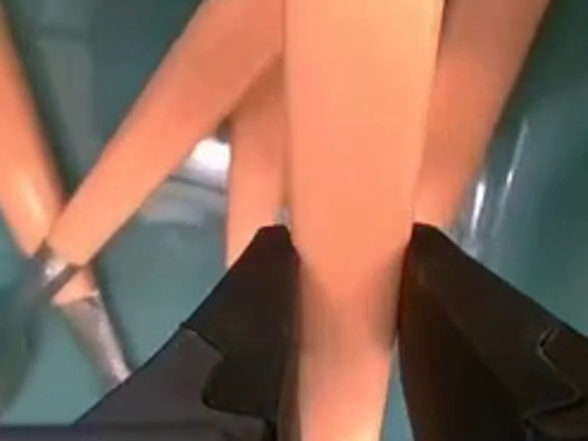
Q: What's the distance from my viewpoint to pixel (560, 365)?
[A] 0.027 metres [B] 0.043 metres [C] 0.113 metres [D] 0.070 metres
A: D
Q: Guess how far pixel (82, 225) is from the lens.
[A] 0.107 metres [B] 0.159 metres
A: B
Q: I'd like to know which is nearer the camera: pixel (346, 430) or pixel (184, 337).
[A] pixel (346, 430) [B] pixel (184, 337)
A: B
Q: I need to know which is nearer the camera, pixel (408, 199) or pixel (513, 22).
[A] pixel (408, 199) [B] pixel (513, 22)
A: A
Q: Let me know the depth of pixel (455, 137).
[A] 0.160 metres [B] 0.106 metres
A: A
